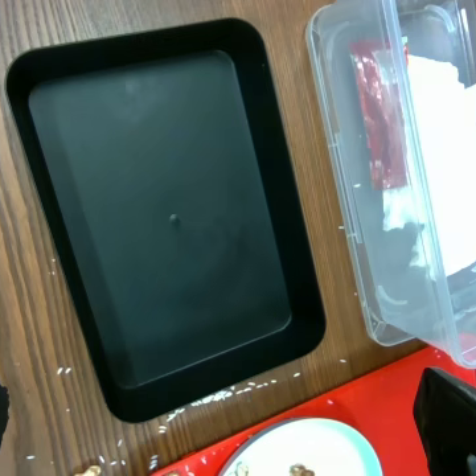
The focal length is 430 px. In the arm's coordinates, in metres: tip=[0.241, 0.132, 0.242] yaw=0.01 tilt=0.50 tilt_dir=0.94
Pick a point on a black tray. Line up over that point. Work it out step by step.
Black tray: at (144, 107)
Where the gripper would land: (108, 261)
Offset right in the picture ≈ 0.029 m
Offset up in the picture ≈ 0.122 m
Picture right, in the arm's axes = (cos(yaw), sin(yaw)) = (cos(0.01), sin(0.01)) = (1.000, 0.010)
Picture up, in the arm's axes = (-sin(yaw), cos(yaw)) = (-0.010, 1.000)
Move = offset right × picture right + offset up × picture up = 0.029 × (1.000, 0.010) + 0.122 × (-0.010, 1.000) = (0.028, 0.122) m
Goal = tip + move = (0.241, 0.132) + (0.028, 0.122) = (0.269, 0.254) m
Distance to move = √(0.028² + 0.122²) = 0.125 m
Lined up before the move (within 0.02 m)? 0.125 ≥ 0.02, so no
